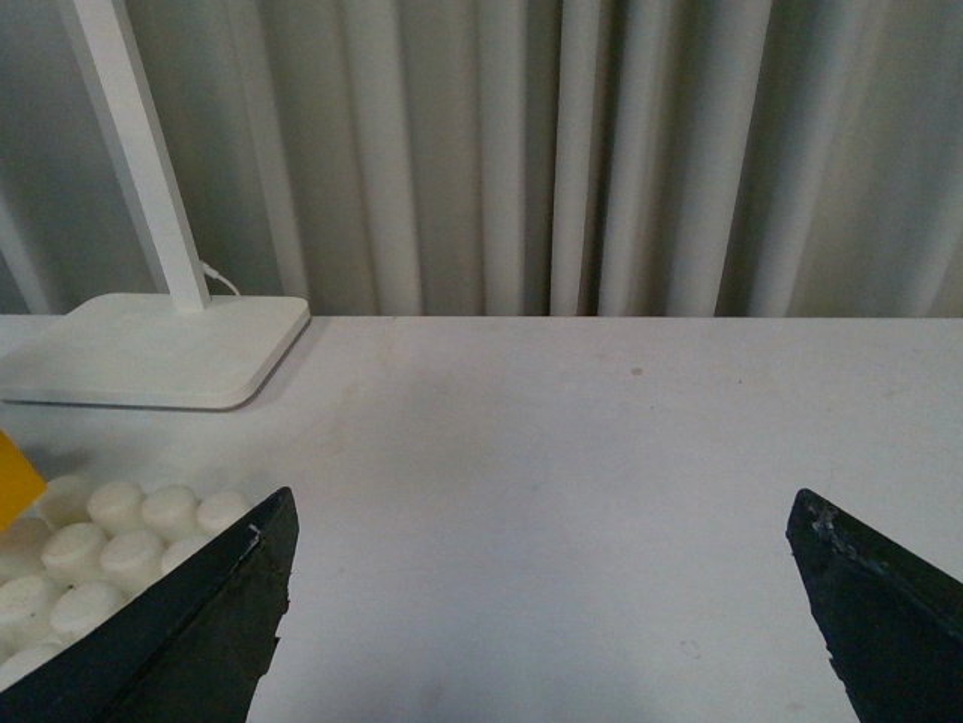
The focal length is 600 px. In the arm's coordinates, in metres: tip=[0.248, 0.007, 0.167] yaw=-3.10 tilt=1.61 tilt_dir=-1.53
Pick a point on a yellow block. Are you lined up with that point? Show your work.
Yellow block: at (21, 485)
Going straight down, the gripper lands: below the picture
Gap right in the picture ≈ -0.211 m
Gap up in the picture ≈ 0.127 m
Picture right, in the arm's axes = (cos(yaw), sin(yaw)) = (cos(-3.10), sin(-3.10)) = (-0.999, -0.042)
Picture up, in the arm's axes = (-sin(yaw), cos(yaw)) = (0.042, -0.999)
Move = gap right · picture right + gap up · picture up = -0.211 · (-0.999, -0.042) + 0.127 · (0.042, -0.999) = (0.216, -0.118) m
New position = tip + move = (0.248, 0.007) + (0.216, -0.118) = (0.464, -0.111) m
Distance to move = √(0.216² + (-0.118)²) = 0.246 m
Lined up (within 0.02 m)? 0.246 ≥ 0.02, so no
